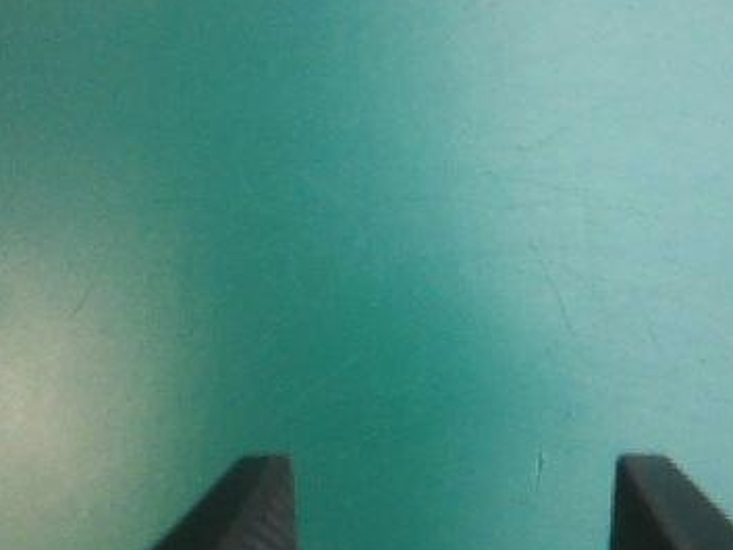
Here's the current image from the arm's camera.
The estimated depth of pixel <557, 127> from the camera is 11.3 in.
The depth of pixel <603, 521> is 11.2 in.
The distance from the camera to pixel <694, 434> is 11.2 in.
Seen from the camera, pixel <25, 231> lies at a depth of 11.7 in.
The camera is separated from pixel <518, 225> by 11.3 in.
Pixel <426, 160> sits 11.4 in from the camera.
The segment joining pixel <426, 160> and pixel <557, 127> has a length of 1.5 in.
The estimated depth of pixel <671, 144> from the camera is 11.2 in.
